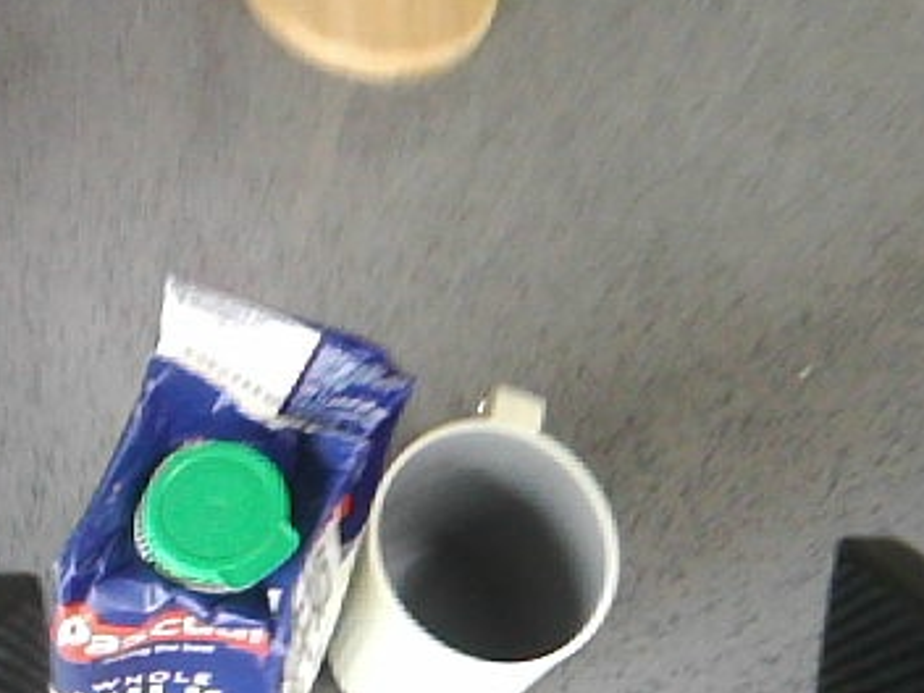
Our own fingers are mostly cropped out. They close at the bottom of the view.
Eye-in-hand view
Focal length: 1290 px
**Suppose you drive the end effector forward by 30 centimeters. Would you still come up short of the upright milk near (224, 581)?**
No

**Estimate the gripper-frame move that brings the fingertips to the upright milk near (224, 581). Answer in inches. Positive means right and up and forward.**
-2, -3, 6

